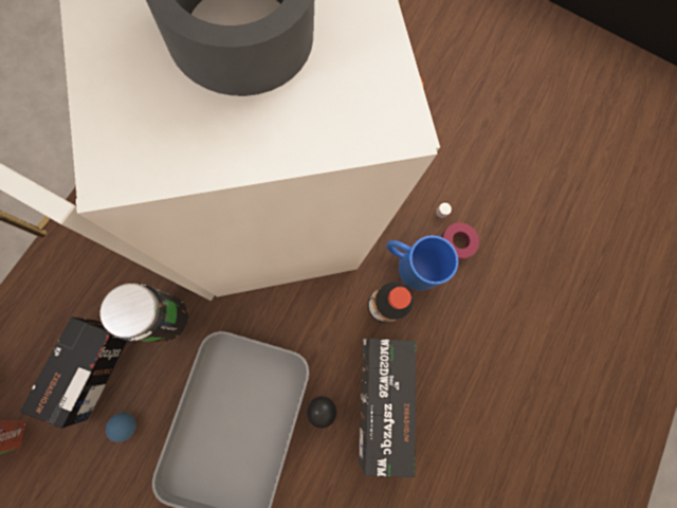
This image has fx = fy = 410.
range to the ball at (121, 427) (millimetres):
590
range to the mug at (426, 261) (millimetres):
720
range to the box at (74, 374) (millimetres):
571
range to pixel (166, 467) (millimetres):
615
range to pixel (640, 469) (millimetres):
676
